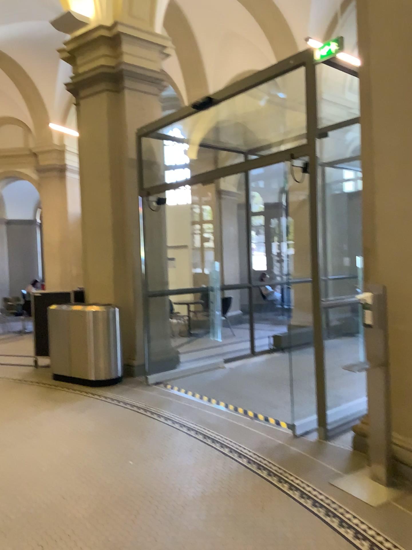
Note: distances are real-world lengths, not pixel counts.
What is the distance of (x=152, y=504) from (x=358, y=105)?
10.7 feet

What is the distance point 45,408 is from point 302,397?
2782 millimetres

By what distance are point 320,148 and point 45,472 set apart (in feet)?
11.0

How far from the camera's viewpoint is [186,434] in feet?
13.7

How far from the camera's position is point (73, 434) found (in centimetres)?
421

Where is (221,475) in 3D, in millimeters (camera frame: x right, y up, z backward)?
(116, -1502, -3340)

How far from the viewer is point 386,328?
3.06m

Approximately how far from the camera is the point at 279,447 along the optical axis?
3.82 meters

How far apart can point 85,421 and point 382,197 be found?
341cm

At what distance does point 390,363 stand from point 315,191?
152 cm

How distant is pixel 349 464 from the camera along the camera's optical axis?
3410mm

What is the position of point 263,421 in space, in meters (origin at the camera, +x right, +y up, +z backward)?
(0.57, -1.48, -4.44)

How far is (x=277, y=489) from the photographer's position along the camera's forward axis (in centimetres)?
308

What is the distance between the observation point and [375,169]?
330 cm

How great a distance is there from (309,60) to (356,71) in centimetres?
40

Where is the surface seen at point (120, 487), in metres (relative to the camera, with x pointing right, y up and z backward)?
(-0.59, -1.52, -3.19)

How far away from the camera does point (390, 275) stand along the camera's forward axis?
3.25 meters

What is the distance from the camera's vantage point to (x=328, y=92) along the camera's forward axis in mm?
3854
